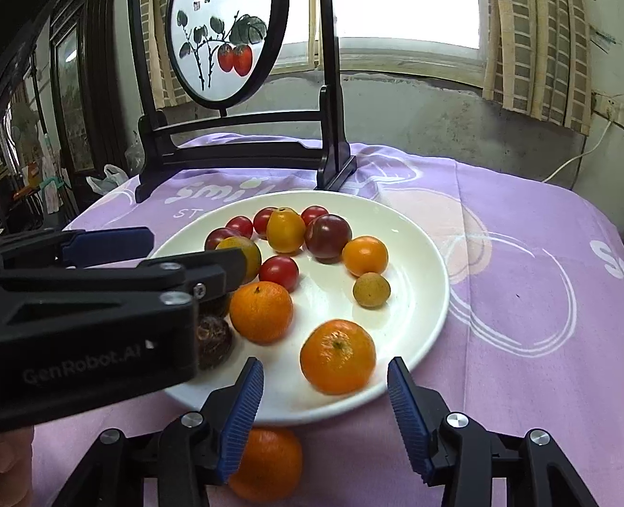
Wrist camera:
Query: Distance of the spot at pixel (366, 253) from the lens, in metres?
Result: 0.227
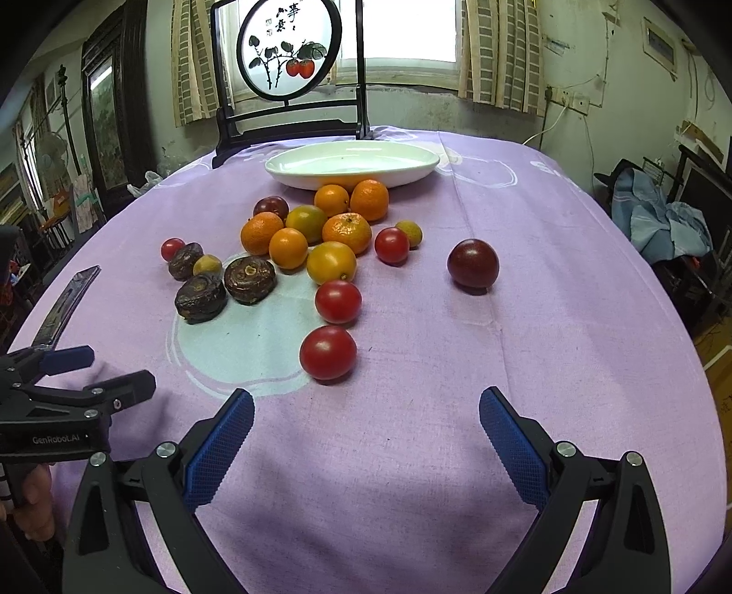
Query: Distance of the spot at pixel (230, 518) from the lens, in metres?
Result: 0.102
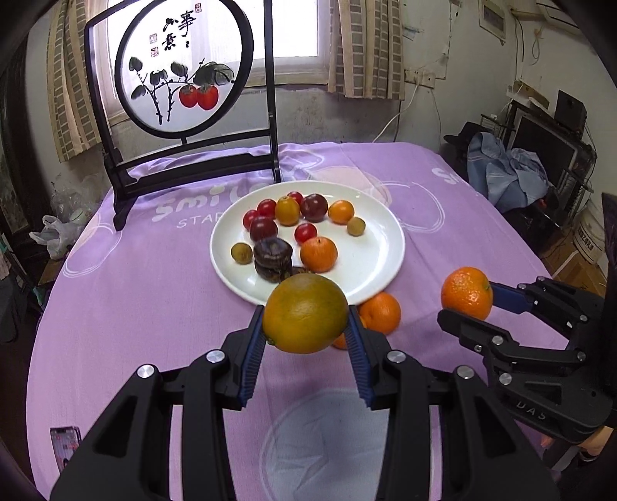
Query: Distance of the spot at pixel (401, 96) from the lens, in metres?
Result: 0.772
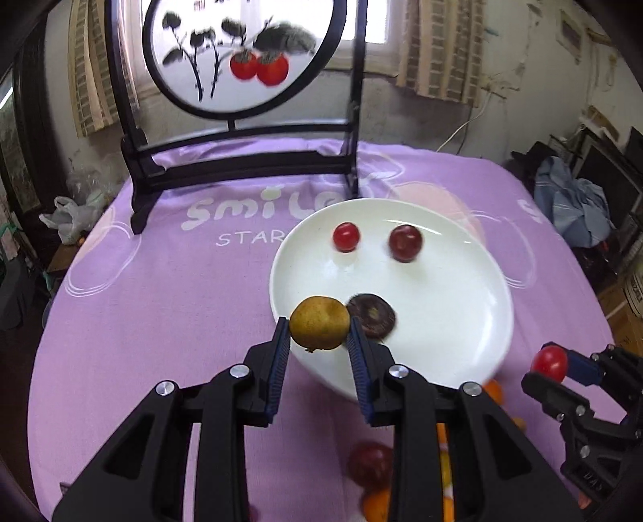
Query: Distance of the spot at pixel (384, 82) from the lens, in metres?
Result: 0.727
